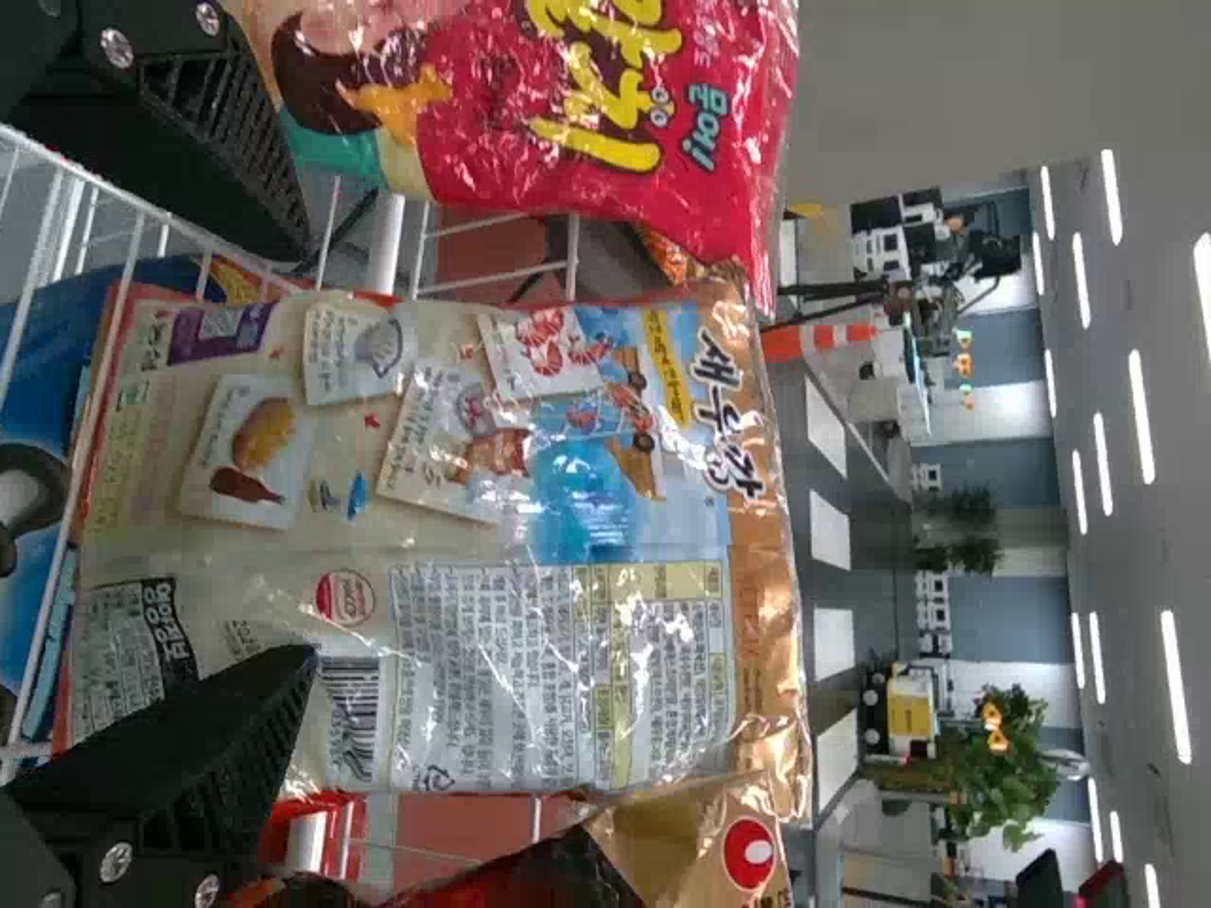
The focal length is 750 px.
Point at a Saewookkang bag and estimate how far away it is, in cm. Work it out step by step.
Pixel: (515, 515)
Endpoints: (86, 520), (789, 550)
Size in pixels = sqrt((789 - 86)**2 + (550 - 520)**2) = 704 px
Real size ~ 19.0 cm
Depth = focal length * real size / size in pixels = 750 * 19.0 / 704 = 20.2 cm
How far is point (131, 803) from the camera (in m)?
0.090
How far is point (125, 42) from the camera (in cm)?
11.0
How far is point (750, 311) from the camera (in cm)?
24.5
